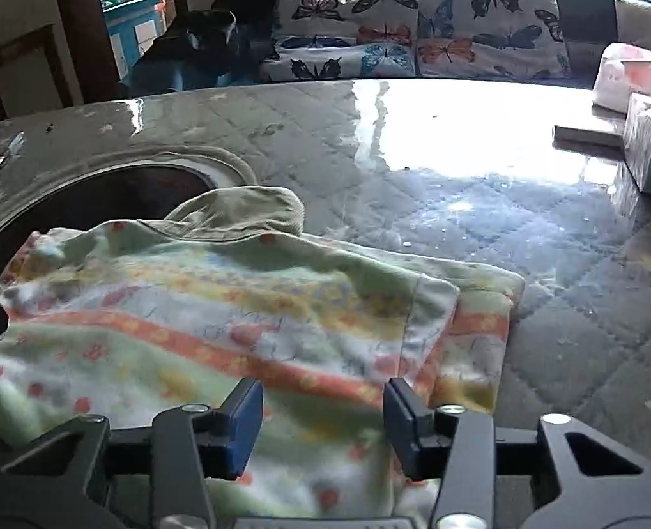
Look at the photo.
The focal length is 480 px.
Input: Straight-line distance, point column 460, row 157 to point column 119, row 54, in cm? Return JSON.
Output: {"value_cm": 322.2}
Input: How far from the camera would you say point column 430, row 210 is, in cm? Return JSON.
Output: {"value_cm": 30.2}
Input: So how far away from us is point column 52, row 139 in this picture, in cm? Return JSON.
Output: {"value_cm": 55.3}
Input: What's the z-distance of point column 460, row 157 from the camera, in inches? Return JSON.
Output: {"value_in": 14.2}
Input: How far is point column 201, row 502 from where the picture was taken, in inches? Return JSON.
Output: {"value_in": 2.4}
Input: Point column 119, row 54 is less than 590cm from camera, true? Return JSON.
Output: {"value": true}
